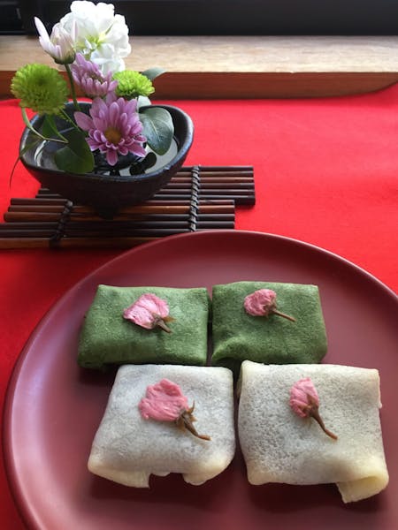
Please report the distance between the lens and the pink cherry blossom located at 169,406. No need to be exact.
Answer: 0.42 meters
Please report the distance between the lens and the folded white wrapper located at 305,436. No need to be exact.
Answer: 0.42 meters
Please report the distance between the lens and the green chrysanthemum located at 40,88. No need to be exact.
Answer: 0.49 meters
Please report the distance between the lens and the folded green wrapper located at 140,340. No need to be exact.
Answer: 0.46 meters
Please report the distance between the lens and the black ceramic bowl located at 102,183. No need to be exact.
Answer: 0.52 meters
